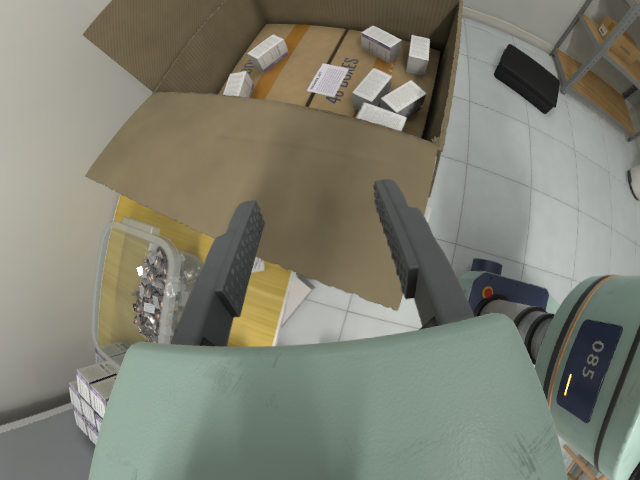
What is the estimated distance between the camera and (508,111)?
1.05 meters

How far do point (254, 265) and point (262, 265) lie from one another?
0.048 ft

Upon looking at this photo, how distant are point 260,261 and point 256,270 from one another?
0.67 inches

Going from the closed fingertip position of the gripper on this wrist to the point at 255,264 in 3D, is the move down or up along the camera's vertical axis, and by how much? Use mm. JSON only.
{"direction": "down", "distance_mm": 65}

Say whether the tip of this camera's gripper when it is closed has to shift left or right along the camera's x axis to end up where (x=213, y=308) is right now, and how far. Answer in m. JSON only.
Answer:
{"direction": "left", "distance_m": 0.033}

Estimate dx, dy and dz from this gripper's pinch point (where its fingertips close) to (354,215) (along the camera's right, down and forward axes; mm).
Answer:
(38, -3, 131)

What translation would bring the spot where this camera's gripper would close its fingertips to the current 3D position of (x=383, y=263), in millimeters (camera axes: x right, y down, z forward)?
(64, 46, 110)

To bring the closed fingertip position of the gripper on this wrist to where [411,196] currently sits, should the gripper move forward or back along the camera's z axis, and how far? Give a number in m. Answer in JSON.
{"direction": "forward", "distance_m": 0.137}

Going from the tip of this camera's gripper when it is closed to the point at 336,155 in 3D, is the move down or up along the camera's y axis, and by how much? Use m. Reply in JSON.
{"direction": "up", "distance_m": 0.078}

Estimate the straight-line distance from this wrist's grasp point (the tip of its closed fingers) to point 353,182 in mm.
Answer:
158

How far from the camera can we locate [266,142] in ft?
1.01

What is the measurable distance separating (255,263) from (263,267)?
16mm

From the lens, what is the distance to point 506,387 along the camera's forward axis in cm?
2.7

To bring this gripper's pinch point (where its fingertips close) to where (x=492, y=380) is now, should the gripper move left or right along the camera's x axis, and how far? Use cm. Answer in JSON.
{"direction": "right", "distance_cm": 2.9}

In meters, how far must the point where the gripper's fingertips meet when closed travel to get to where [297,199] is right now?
0.14

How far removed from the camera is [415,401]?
3.1cm

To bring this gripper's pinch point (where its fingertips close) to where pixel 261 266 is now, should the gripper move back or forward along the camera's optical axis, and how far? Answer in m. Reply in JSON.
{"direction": "forward", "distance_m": 0.289}

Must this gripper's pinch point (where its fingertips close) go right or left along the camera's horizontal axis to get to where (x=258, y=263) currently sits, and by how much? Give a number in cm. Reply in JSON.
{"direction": "left", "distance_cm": 10.2}

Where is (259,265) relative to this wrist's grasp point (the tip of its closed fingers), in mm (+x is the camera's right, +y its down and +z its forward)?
(-100, 66, 289)

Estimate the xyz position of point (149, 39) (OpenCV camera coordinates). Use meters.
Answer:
(-0.342, -0.402, 0.317)
